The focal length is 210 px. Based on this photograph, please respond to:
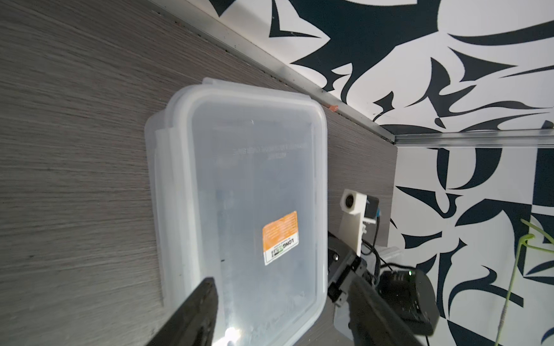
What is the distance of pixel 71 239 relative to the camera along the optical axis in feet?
0.56

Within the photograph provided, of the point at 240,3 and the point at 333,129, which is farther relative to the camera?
the point at 333,129

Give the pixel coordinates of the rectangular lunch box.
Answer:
(233, 170)

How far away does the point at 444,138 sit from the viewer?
0.61m

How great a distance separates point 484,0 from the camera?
0.664 feet

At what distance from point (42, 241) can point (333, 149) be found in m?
0.40

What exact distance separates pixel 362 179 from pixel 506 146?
0.39m

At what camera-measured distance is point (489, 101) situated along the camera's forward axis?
0.40 meters

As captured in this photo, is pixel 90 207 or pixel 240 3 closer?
pixel 90 207

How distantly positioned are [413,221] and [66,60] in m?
0.81

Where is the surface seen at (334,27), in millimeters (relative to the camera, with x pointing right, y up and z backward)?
(70, 168, -259)

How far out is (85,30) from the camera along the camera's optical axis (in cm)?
16.8

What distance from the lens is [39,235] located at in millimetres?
159

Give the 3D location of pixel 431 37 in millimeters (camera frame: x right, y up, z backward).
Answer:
(191, 158, -258)

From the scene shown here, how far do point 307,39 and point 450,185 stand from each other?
1.980 feet

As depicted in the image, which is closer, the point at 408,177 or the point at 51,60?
the point at 51,60

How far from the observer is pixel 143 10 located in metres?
0.19

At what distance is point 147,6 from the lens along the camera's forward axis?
19.6cm
